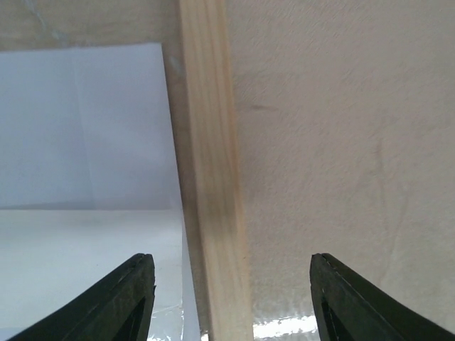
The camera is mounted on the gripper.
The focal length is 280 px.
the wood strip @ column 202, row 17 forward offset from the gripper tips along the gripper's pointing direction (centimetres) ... 7.3
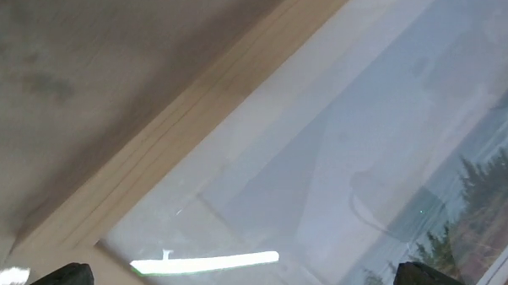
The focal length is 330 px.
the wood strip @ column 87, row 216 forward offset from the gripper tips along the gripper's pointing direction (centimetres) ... 4.9
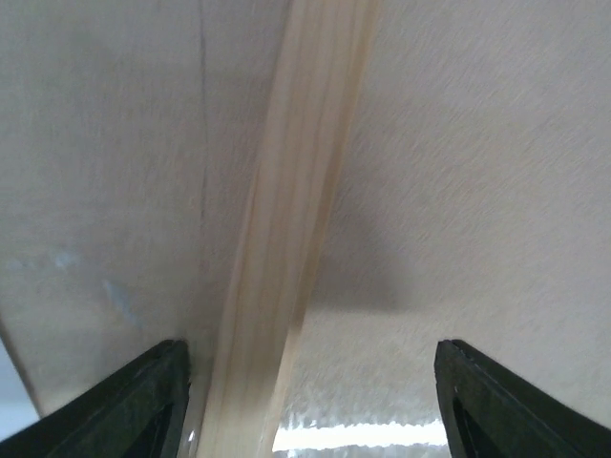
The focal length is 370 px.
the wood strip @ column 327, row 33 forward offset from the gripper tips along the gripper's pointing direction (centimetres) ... 3.5
